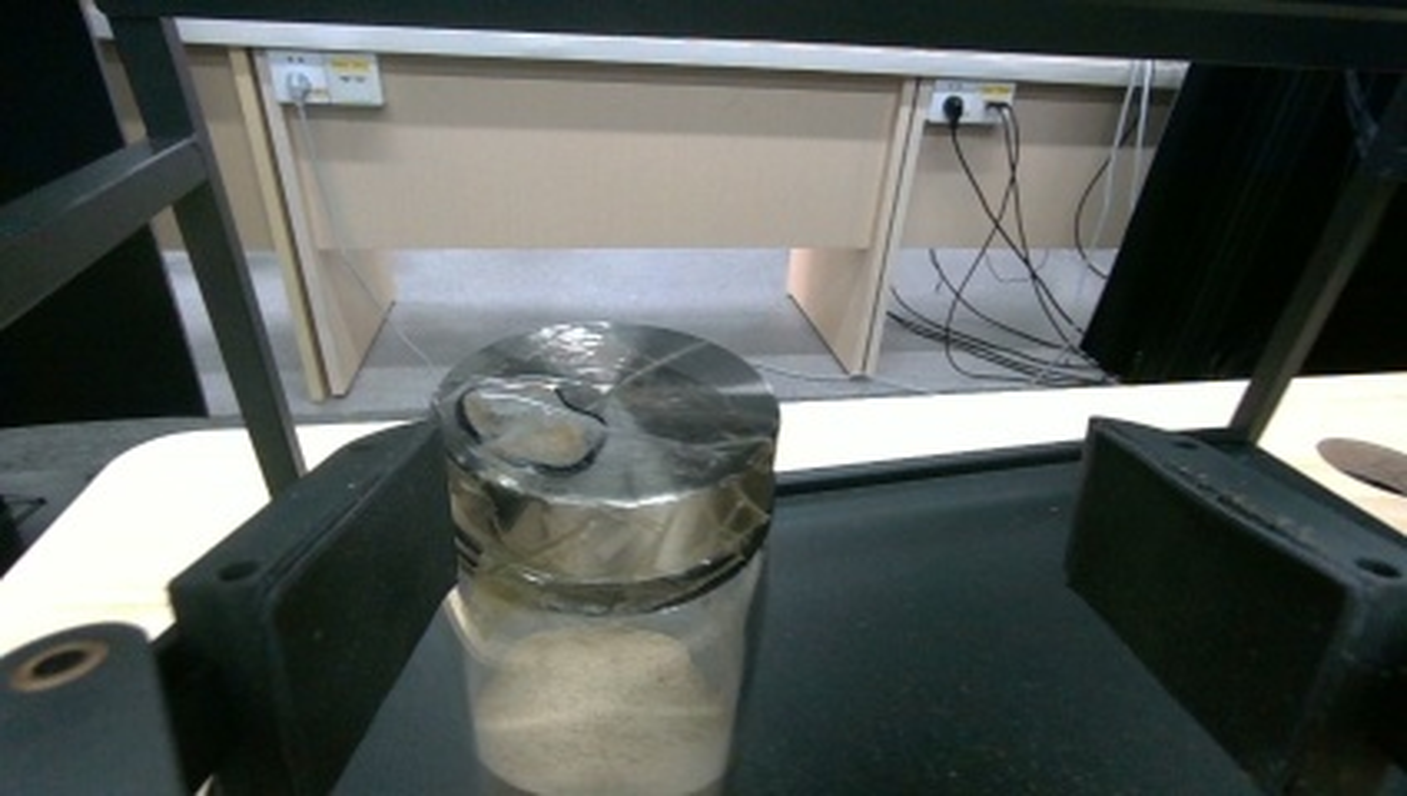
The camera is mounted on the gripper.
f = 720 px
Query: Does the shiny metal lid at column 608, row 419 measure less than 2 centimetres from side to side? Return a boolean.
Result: False
